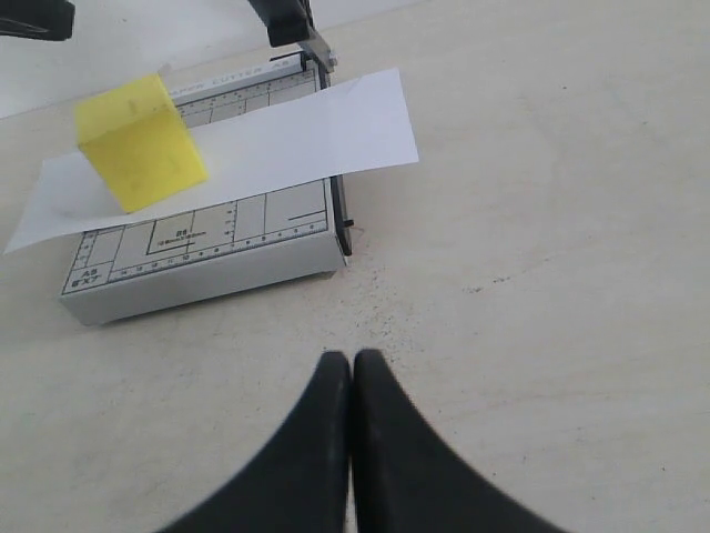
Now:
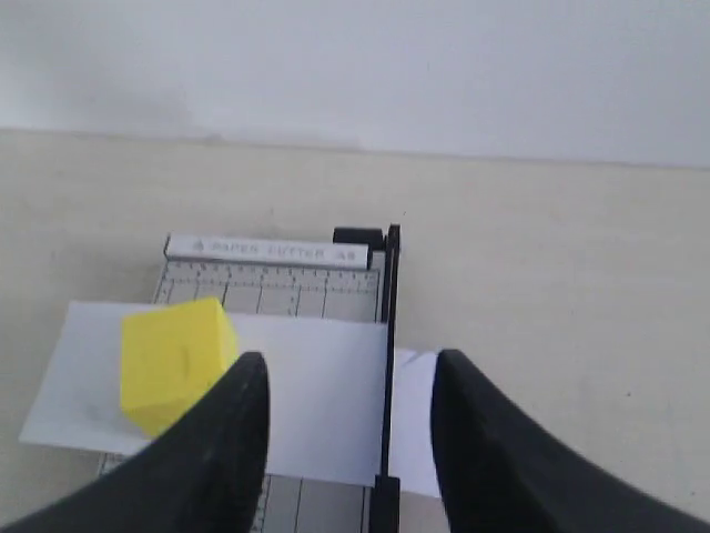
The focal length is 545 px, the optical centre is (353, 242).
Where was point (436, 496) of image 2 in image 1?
[402, 197]
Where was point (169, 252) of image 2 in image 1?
hidden
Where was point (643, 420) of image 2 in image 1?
[582, 98]
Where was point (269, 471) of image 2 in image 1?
[235, 199]
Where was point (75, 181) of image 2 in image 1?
[50, 130]
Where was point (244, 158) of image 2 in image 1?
[193, 73]
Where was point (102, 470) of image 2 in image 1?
[81, 244]
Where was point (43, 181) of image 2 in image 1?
[22, 139]
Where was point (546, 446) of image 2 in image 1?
on the gripper
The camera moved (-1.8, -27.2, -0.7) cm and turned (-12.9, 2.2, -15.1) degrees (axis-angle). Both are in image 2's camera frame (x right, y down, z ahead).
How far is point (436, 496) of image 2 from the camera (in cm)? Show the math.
Match in image 1: (402, 197)
Lens distortion: small
With the camera's turn undone = (402, 197) rotated by (12.9, -2.2, 15.1) degrees = (410, 83)
Parallax in y = 83 − 496 = -413 px
Pixels from centre = 83 − 242 = -159 px
Depth = (focal length × move down − pixels from centre × move ahead) ÷ parallax = (545 × (-27.2) − (-159) × (-0.7)) ÷ (-413) = (-14824 − 111.3) ÷ (-413) = -14935.3 ÷ (-413) = 36.2 cm
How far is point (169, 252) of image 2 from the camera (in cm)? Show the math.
Match in image 1: hidden, so can't triangulate
Depth ≈ 43.4 cm
